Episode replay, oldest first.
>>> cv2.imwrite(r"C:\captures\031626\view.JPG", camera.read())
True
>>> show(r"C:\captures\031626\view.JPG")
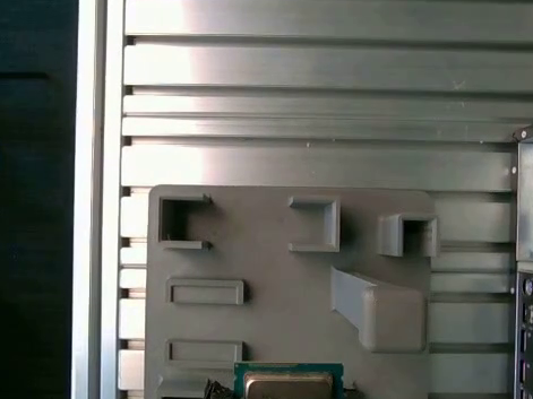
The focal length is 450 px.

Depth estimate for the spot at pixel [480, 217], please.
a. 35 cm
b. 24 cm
a. 35 cm
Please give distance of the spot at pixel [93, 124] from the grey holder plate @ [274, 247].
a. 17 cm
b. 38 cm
a. 17 cm
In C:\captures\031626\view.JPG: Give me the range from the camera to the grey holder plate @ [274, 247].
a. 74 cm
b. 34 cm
b. 34 cm
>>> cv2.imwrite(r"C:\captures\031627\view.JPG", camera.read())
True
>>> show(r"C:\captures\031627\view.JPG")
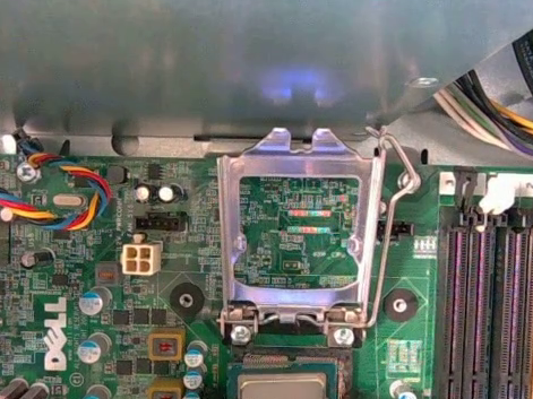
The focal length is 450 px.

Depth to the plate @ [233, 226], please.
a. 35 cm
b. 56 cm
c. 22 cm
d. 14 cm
d. 14 cm
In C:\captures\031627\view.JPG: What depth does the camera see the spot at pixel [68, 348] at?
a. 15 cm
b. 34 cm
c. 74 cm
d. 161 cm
a. 15 cm
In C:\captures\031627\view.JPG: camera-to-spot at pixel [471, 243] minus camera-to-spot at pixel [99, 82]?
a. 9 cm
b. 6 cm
b. 6 cm
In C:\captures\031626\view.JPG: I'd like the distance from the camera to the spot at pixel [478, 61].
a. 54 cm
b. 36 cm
b. 36 cm
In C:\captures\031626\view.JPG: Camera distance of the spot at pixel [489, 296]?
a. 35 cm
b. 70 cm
a. 35 cm
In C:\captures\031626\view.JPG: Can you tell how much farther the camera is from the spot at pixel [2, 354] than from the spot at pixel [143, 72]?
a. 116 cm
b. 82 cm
b. 82 cm
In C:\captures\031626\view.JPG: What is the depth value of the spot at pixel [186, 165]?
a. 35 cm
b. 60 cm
a. 35 cm
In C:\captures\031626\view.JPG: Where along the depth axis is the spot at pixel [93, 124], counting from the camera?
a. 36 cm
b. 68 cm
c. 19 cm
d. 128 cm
a. 36 cm
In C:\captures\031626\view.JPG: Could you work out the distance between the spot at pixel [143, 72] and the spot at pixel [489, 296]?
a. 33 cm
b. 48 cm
a. 33 cm
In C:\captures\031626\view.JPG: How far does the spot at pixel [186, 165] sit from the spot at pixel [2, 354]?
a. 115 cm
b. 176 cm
a. 115 cm
